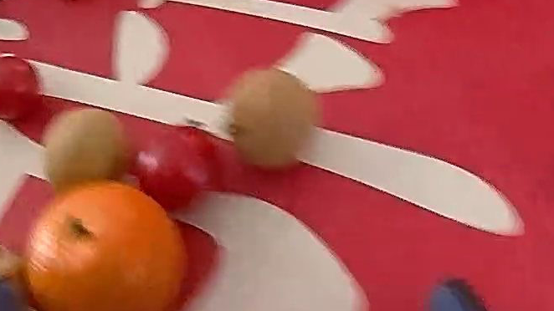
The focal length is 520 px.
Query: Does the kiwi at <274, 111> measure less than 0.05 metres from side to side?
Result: Yes
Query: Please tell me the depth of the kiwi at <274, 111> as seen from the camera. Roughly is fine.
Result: The kiwi at <274, 111> lies at roughly 0.12 metres from the camera.
